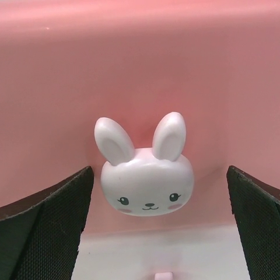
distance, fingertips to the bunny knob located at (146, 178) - 0.026 meters.
